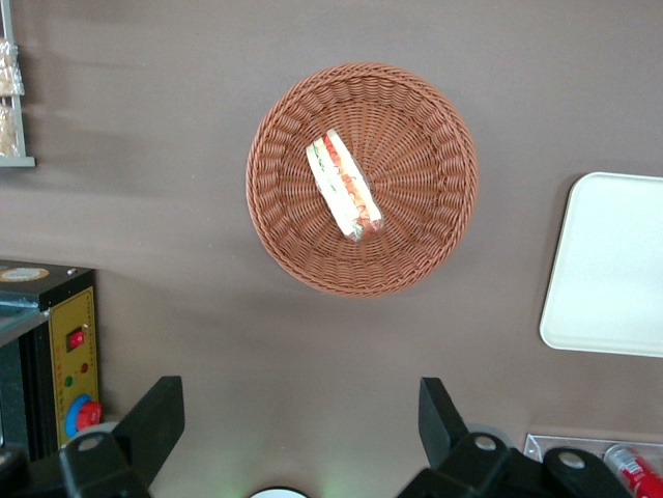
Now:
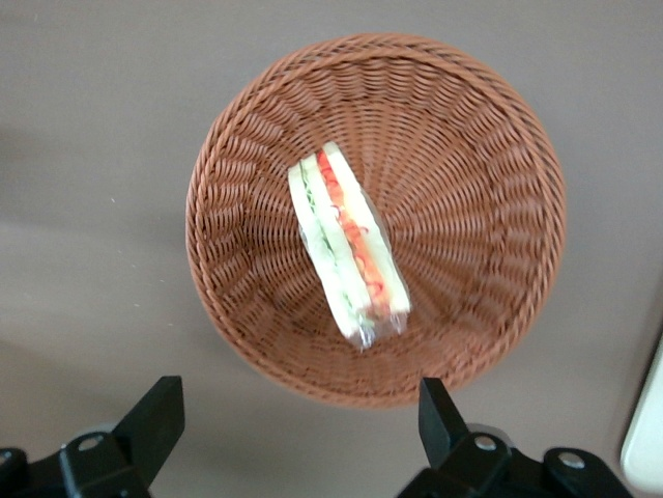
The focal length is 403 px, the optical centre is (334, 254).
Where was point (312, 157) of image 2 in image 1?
[320, 139]
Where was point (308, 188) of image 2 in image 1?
[319, 157]
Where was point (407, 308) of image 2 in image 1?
[380, 219]
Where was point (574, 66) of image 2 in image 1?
[481, 71]
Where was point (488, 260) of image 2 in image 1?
[437, 199]
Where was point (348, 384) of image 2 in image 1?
[352, 283]
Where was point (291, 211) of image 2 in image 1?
[309, 174]
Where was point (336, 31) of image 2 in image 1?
[330, 59]
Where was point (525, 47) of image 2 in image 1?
[450, 61]
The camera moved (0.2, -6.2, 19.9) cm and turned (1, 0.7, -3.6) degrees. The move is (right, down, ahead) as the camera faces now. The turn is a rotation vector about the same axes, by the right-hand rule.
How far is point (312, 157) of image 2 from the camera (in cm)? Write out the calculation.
Same point in image 1: (320, 139)
Lens distortion: small
Corrected for the turn = (320, 139) rotated by (-1, -0.7, 3.6) degrees = (322, 146)
Shift in y = 146 - 157 = -11 px
Pixels from centre = 146 - 254 = -108 px
Depth = (focal length × move down - pixels from centre × move ahead) / shift = (403 × (-6.2) - (-108) × 19.9) / (-11) = (-2498.6 - (-2149.2)) / (-11) = -349.4 / (-11) = 31.8 cm
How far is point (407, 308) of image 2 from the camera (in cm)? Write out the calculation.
Same point in image 1: (380, 219)
Lens distortion: small
Corrected for the turn = (380, 219) rotated by (-1, -0.7, 3.6) degrees = (377, 229)
Shift in y = 229 - 308 = -79 px
Pixels from centre = 229 - 254 = -25 px
Depth = (focal length × move down - pixels from centre × move ahead) / shift = (403 × (-6.2) - (-25) × 19.9) / (-79) = (-2498.6 - (-497.5)) / (-79) = -2001.1 / (-79) = 25.3 cm
